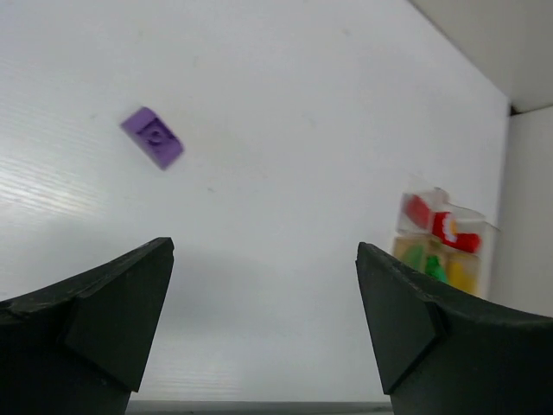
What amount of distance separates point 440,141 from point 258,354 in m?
0.517

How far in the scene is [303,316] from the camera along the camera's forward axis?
1.538 ft

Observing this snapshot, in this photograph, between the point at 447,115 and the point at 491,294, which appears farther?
the point at 491,294

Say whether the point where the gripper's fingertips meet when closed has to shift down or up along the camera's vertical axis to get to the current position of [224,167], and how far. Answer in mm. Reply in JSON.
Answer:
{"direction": "up", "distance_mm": 69}

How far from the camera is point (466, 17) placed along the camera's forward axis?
616 millimetres

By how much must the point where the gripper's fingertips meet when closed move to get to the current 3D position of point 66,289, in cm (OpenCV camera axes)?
(-4.9, 0.4, -6.2)

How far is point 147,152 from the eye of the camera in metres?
0.356

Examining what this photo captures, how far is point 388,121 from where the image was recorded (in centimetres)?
57.6

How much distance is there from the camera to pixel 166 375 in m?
0.368

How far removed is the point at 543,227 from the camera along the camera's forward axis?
2.363ft

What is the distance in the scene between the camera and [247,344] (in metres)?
0.421

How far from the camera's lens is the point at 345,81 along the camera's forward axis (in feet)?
1.725

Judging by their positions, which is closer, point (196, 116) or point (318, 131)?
point (196, 116)

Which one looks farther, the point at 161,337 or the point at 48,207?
the point at 161,337

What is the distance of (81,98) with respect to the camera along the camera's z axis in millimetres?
333

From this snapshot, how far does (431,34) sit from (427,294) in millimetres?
721

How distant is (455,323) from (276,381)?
0.426 metres

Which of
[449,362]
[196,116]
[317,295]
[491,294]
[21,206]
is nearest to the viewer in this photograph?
[449,362]

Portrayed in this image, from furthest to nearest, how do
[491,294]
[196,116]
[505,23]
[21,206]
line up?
1. [491,294]
2. [505,23]
3. [196,116]
4. [21,206]

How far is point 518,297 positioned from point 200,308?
0.696 meters

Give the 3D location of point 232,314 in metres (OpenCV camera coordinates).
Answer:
(-0.054, 0.126, 0.412)

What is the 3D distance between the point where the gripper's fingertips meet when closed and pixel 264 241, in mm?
291

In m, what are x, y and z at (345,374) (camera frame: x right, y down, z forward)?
(0.103, 0.246, 0.506)

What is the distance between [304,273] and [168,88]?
11.46 inches

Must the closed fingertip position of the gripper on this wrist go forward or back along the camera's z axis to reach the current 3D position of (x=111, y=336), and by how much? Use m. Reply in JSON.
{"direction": "back", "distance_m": 0.053}

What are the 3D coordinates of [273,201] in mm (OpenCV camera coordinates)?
(-4, -12, 448)

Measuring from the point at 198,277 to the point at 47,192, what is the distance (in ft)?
0.572
